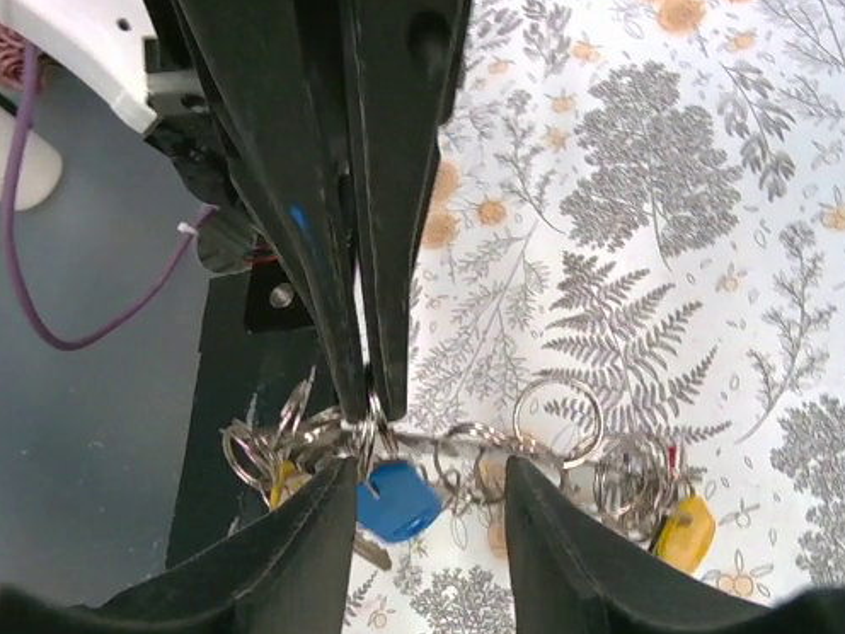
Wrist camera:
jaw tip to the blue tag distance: 1 in
